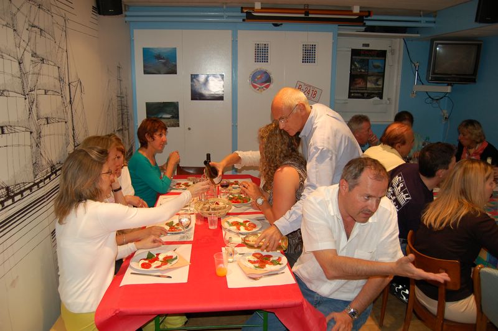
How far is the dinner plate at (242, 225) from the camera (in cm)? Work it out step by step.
Opposite edges: (221, 220), (260, 228)
True span ≈ 27.8 cm
Span in pixels = √((260 − 221)² + (228 − 220)²) = 40 px
Focal length ≈ 350 px
Distance = focal length × true span ÷ span in pixels = 350 × 27.8 ÷ 40 = 243.2 cm
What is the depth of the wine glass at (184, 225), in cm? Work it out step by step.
Opposite edges: (185, 213), (185, 239)
True span ≈ 17.3 cm
Span in pixels = 239 − 213 = 26 px
Distance = focal length × true span ÷ span in pixels = 350 × 17.3 ÷ 26 = 232.9 cm
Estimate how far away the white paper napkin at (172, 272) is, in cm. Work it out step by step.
Opposite edges: (120, 285), (191, 245)
True span ≈ 42.4 cm
Span in pixels = √((191 − 120)² + (285 − 245)²) = 81 px
Distance = focal length × true span ÷ span in pixels = 350 × 42.4 ÷ 81 = 183.2 cm
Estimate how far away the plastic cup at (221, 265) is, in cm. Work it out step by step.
Opposite edges: (219, 252), (222, 276)
True span ≈ 13.2 cm
Span in pixels = √((222 − 219)² + (276 − 252)²) = 24 px
Distance = focal length × true span ÷ span in pixels = 350 × 13.2 ÷ 24 = 192.5 cm
